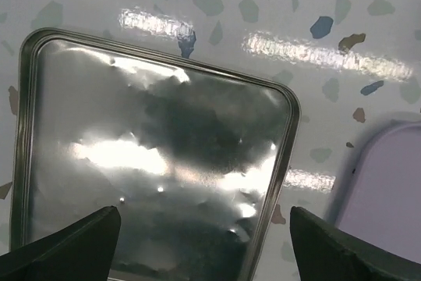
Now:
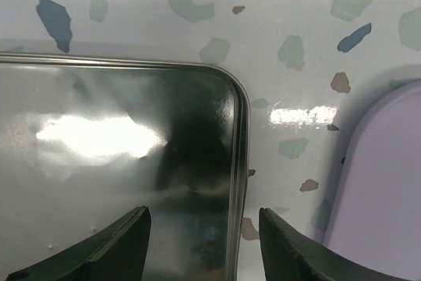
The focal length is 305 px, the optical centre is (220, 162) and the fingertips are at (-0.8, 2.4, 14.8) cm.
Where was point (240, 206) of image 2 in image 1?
[274, 199]
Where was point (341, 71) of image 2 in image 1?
[360, 107]
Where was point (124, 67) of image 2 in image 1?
[221, 75]
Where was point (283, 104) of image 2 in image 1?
[319, 123]
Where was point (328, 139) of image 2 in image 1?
[345, 152]
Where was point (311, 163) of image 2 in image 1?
[331, 168]
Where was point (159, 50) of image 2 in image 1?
[247, 70]
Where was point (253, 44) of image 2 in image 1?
[308, 78]
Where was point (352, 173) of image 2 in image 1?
[360, 181]
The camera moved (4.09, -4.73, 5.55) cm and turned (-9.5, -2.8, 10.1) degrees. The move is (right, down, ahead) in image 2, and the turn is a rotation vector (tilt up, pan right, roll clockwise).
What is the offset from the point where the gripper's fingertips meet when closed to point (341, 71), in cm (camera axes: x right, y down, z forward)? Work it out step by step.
Same point in image 1: (360, 107)
Lens distortion: small
With the camera's turn undone = (360, 107) rotated by (9.5, 2.8, -10.1) degrees = (369, 23)
Parallax in y = 23 - 71 = -48 px
Pixels from centre = 23 - 162 = -139 px
Depth = (focal length * move down - pixels from centre * move ahead) / parallax = (305 * (-4.73) - (-139) * 5.55) / (-48) = (-1442.65 - (-771.45)) / (-48) = -671.2 / (-48) = 14.0 cm
Right of the camera = (x - centre x) * depth / focal length = (341 - 220) * 14.0 / 305 = 5.6 cm
Down from the camera = (y - centre y) * depth / focal length = (71 - 162) * 14.0 / 305 = -4.2 cm
From the fingertips = (right, down, depth) - fingertips = (5.6, -4.2, 14.0) - (-0.8, 2.4, 14.8) = (6.4, -6.6, -0.8) cm
Between the fingers? no
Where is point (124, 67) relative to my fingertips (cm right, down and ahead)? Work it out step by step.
Same point in image 1: (221, 75)
Lens distortion: small
With the camera's turn undone = (221, 75) rotated by (9.5, 2.8, -10.1) degrees = (215, 17)
Parallax in x = 215 - 124 = 91 px
Pixels from centre = 215 - 220 = -5 px
Depth = (focal length * move right - pixels from centre * move ahead) / parallax = (305 * 4.09 - (-5) * 5.55) / 91 = (1247.45 - (-27.75)) / 91 = 1275.2 / 91 = 14.0 cm
Right of the camera = (x - centre x) * depth / focal length = (124 - 220) * 14.0 / 305 = -4.4 cm
Down from the camera = (y - centre y) * depth / focal length = (67 - 162) * 14.0 / 305 = -4.4 cm
From the fingertips = (right, down, depth) - fingertips = (-4.4, -4.4, 14.0) - (-0.8, 2.4, 14.8) = (-3.6, -6.8, -0.8) cm
Between the fingers? no
